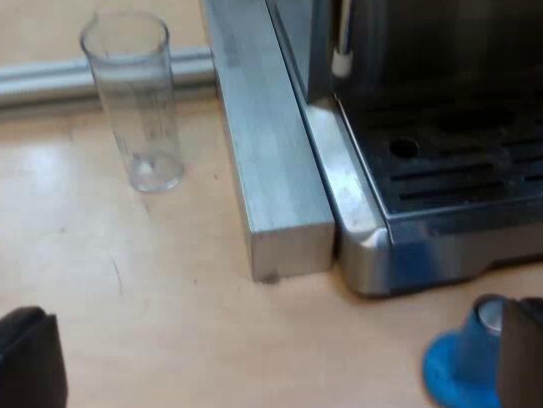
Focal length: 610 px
<question>Does the blue tamper located at (463, 372) lie farther from the camera than the metal bar located at (264, 156)?</question>
<answer>no</answer>
<question>I want to know how far the tabletop located at (172, 337) is from the camera. (Unit: inches) Leave out the unit.</question>
<answer>14.4</answer>
<question>Taking 40 in as the threshold, is the point at (37, 236) beyond it from the camera?</question>
<answer>no</answer>
<question>Depth of the espresso machine located at (463, 156) from the viewer, in inches? Leave out the unit.</question>
<answer>15.0</answer>
<question>Could you work out the distance between the blue tamper located at (463, 372) and the metal bar located at (264, 156), in inches? Leave out the unit.</question>
<answer>6.8</answer>
